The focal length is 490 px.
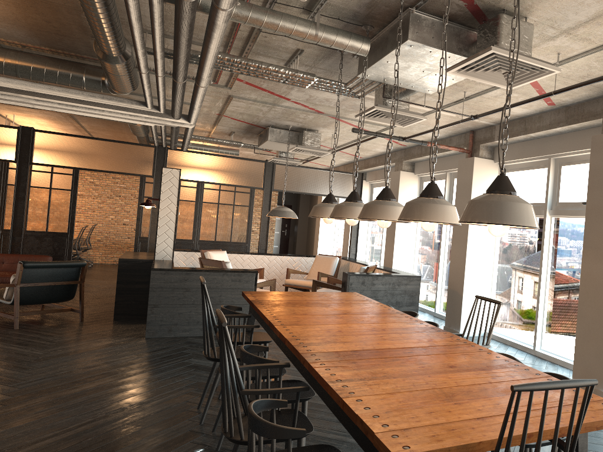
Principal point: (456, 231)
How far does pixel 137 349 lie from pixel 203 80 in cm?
298

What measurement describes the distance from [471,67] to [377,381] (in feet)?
8.05

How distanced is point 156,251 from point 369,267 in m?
2.93

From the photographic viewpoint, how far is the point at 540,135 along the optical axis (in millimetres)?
6381

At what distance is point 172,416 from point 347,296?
5.88ft

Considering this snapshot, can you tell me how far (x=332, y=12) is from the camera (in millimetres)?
3700

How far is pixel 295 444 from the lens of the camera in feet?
10.9

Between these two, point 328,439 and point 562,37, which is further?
point 562,37

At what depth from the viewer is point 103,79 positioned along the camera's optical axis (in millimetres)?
5283

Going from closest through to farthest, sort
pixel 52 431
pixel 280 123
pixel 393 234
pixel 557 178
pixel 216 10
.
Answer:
pixel 216 10 → pixel 52 431 → pixel 557 178 → pixel 280 123 → pixel 393 234

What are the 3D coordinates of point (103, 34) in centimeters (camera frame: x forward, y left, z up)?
(367, 266, 147)

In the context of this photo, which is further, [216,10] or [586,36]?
[586,36]

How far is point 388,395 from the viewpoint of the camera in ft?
6.90

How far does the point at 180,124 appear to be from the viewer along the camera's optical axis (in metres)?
6.78

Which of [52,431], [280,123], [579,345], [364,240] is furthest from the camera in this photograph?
[364,240]

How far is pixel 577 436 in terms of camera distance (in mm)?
1767

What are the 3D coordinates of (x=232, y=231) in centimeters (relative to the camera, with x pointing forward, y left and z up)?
(1096, 503, 0)

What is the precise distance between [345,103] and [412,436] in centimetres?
546

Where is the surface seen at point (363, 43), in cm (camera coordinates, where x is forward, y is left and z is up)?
(373, 71, 143)

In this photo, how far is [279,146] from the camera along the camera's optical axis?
29.7 ft

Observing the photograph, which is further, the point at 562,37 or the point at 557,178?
the point at 557,178

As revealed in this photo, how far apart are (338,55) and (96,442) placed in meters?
3.56

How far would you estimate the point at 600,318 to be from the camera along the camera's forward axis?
4950 mm
